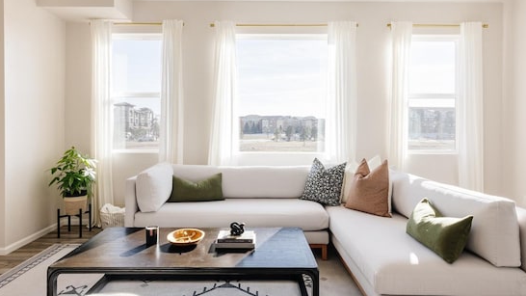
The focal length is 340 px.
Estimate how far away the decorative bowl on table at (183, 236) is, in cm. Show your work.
Endpoints: (166, 237), (204, 237)
Actual size ≈ 24.9 cm
Apparent size = 204 - 166 = 38 px
Depth = focal length · actual size / apparent size = 340 · 24.9 / 38 = 222.8 cm
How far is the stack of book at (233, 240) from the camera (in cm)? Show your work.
Endpoints: (215, 239), (256, 239)
Actual size ≈ 25.3 cm
Apparent size = 256 - 215 = 41 px
Depth = focal length · actual size / apparent size = 340 · 25.3 / 41 = 209.8 cm
